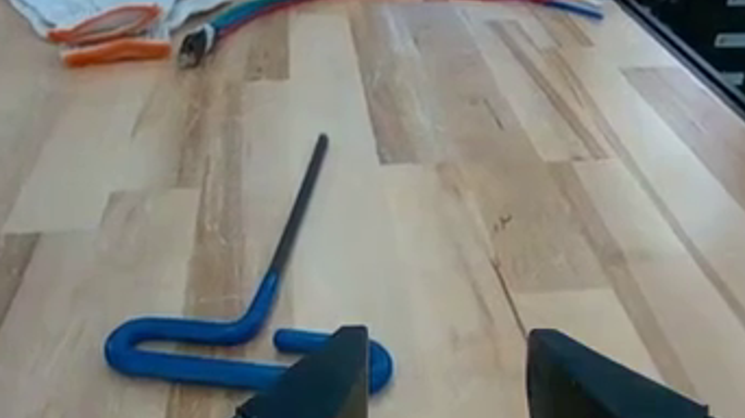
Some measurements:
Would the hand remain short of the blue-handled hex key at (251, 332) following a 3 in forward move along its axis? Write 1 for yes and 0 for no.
1
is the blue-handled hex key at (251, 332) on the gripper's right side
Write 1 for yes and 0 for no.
0
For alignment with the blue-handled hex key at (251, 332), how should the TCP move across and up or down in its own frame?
left by 2.4 in, down by 2.7 in
